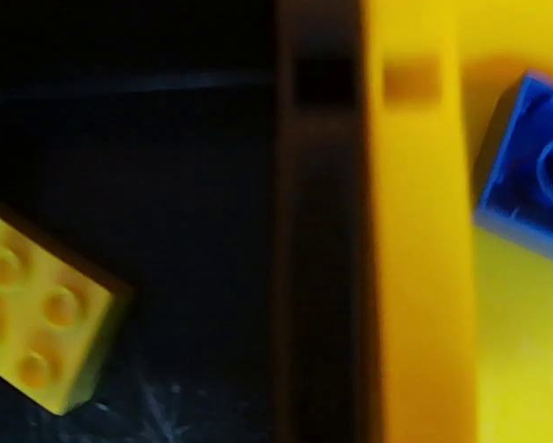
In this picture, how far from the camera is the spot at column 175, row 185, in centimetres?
14.0cm or so.
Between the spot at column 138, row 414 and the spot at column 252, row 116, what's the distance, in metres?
About 0.077m.
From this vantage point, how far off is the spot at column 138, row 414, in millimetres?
Looks like 139mm.
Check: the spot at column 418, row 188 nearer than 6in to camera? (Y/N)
Y.
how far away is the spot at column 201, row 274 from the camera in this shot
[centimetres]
That's 13.9cm.
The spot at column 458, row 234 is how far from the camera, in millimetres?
It's about 62mm away.
